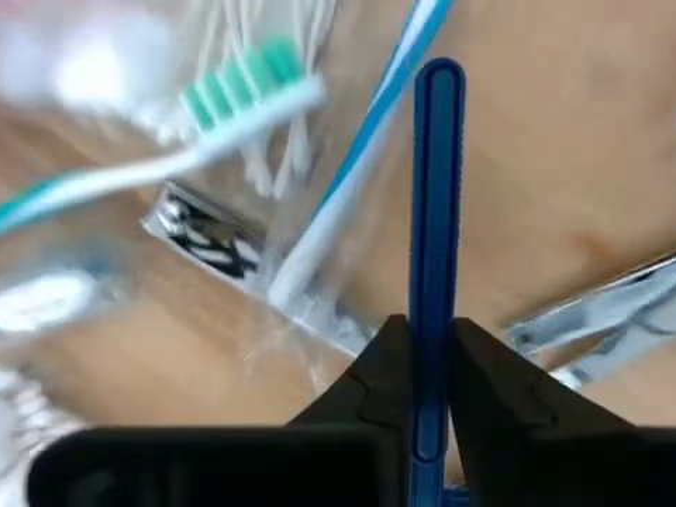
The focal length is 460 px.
camera range to the thin dark blue razor handle at pixel (435, 210) ... 8.9 centimetres
pixel (492, 255) range from camera ... 13.0 centimetres
distance from camera to pixel (428, 228) ... 9.0 centimetres
depth at pixel (504, 280) ... 13.1 centimetres
